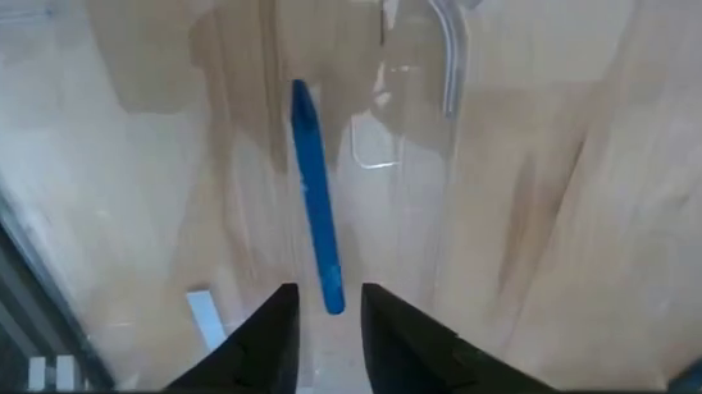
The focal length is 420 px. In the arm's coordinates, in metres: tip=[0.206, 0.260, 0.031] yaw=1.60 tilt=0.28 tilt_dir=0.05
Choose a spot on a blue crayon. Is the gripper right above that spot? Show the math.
Blue crayon: at (313, 192)
Going straight down, the gripper lands at: (329, 220)
Gap right in the picture ≈ -0.006 m
Gap up in the picture ≈ 0.011 m
Picture right, in the arm's axes = (cos(yaw), sin(yaw)) = (cos(1.60), sin(1.60)) = (-0.029, 1.000)
Picture up, in the arm's axes = (-sin(yaw), cos(yaw)) = (-1.000, -0.029)
Move = gap right * picture right + gap up * picture up = -0.006 * (-0.029, 1.000) + 0.011 * (-1.000, -0.029) = (-0.011, -0.006) m
Target = tip + move = (0.206, 0.260) + (-0.011, -0.006) = (0.195, 0.254) m
Length of the move = sqrt((-0.011)^2 + (-0.006)^2) = 0.013 m
Lined up (within 0.02 m)? 0.013 < 0.02, so yes
